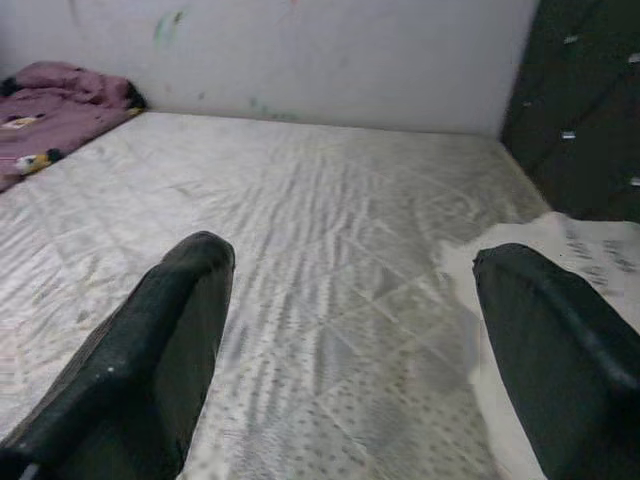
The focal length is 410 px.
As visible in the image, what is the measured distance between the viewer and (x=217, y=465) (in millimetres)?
450

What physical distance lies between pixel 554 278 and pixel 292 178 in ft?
3.259

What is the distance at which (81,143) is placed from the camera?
46.43 inches

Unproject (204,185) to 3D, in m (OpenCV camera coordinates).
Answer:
(-0.282, -0.122, 1.003)

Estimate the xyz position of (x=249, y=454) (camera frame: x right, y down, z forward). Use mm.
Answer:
(-79, 249, 461)

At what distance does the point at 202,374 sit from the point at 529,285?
68mm

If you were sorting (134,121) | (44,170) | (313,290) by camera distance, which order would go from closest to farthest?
1. (313,290)
2. (44,170)
3. (134,121)

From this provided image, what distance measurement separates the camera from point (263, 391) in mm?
530

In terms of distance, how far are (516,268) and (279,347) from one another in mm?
540

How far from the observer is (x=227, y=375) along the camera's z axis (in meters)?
0.548

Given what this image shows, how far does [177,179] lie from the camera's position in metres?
1.024

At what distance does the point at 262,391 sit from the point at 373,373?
0.505ft

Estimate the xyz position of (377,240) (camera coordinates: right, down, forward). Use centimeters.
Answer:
(12.0, 1.1, 83.6)

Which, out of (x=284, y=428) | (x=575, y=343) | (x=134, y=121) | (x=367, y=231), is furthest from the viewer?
(x=134, y=121)

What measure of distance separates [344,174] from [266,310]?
0.536 metres

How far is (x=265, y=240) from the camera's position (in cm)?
81.6

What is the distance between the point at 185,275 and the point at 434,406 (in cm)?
53.3

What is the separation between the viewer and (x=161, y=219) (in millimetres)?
867

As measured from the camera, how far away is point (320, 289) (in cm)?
70.1

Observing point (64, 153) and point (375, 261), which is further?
point (64, 153)

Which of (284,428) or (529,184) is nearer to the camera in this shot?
(284,428)

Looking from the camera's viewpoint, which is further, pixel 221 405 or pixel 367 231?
pixel 367 231

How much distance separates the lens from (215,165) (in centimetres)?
110.0
